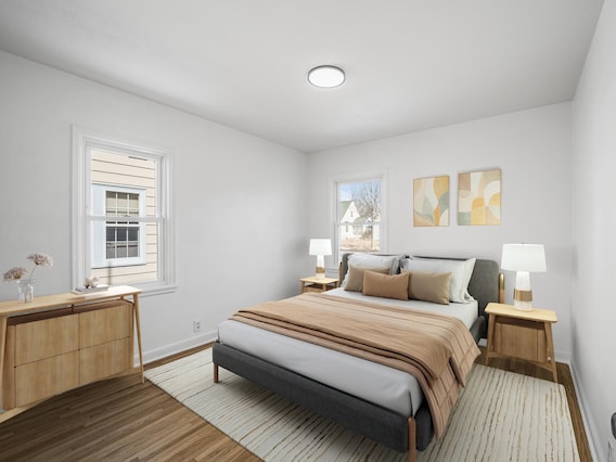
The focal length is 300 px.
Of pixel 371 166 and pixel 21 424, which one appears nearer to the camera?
pixel 21 424

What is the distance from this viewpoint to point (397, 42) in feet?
7.03

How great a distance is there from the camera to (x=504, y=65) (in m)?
2.39

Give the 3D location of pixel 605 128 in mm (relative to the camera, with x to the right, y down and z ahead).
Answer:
(1752, -603, 1702)

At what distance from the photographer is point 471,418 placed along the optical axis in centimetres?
214

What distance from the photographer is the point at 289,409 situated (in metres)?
2.32

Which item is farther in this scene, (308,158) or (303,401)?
(308,158)

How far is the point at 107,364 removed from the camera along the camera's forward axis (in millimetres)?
2600

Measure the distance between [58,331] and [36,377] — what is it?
32cm

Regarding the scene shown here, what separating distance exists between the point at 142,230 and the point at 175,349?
1.36 metres

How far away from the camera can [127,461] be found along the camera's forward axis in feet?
6.05

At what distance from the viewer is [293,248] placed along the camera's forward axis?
16.4 feet

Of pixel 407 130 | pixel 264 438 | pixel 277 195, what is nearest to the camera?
pixel 264 438

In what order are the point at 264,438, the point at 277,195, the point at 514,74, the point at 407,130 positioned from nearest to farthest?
the point at 264,438, the point at 514,74, the point at 407,130, the point at 277,195

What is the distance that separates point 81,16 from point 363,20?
1.81m

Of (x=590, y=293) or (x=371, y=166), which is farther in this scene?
(x=371, y=166)

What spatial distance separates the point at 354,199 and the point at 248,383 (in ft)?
9.94

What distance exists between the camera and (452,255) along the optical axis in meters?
3.71

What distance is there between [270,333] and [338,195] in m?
3.01

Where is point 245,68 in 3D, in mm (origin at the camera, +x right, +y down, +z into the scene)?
(-515, -1357, 2549)

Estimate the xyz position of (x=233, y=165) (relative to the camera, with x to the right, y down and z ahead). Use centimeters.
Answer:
(-98, -87, 406)

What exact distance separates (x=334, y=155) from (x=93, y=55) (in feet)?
10.6

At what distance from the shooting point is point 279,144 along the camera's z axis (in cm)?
473
